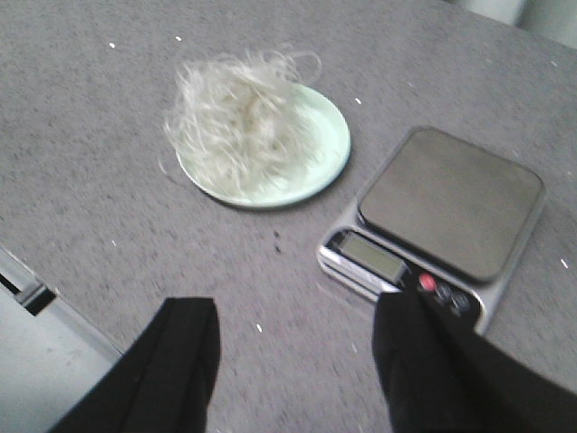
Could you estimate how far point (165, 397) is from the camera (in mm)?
89

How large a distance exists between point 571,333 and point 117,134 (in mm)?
482

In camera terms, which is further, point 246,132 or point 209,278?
point 246,132

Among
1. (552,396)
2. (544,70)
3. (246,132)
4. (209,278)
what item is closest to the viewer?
(552,396)

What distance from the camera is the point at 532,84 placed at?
0.56m

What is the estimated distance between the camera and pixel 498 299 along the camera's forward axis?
37.7 cm

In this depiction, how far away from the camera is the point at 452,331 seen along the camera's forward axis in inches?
3.62

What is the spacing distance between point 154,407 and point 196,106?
375mm

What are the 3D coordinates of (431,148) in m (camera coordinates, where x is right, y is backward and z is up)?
(0.142, -0.444, 0.068)

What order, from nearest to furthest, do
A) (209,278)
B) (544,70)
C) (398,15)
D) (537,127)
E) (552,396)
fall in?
1. (552,396)
2. (209,278)
3. (537,127)
4. (544,70)
5. (398,15)

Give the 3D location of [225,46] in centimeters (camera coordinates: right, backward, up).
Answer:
(-8.5, -59.1, 22.6)

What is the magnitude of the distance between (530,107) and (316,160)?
10.82 inches

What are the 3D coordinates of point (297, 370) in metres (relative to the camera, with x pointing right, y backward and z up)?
(0.007, -0.358, -0.122)

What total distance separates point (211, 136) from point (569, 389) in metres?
0.37

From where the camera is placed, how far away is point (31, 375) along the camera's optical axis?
1.16 m

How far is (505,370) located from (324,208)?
36.8 centimetres

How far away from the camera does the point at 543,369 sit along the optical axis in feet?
1.19

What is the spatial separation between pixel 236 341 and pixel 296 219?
0.13 m

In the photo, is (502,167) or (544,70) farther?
(544,70)

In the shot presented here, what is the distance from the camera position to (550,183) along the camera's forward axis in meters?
0.47

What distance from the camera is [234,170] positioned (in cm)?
43.0

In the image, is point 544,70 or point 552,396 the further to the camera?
point 544,70

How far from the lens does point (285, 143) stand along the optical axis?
445 millimetres
